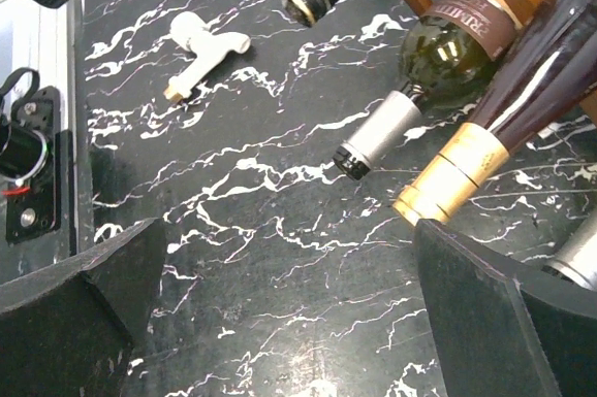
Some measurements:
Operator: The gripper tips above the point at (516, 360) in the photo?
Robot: Yes.
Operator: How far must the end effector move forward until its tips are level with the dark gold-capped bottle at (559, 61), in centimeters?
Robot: Something like 10.7 centimeters.
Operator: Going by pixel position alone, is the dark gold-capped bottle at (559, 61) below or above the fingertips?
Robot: In the photo, the dark gold-capped bottle at (559, 61) is above the fingertips.
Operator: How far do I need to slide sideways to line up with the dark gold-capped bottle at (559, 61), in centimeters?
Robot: Roughly 14.0 centimeters right.
